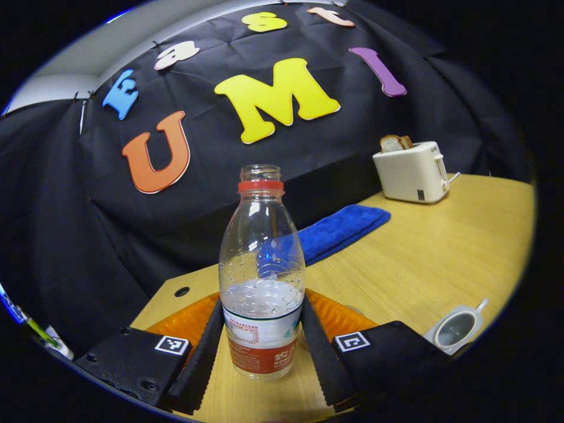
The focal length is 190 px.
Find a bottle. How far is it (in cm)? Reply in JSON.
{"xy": [260, 271], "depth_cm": 9.4}
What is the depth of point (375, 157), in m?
0.45
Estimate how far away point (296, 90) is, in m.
0.45
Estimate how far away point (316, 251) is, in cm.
36.1
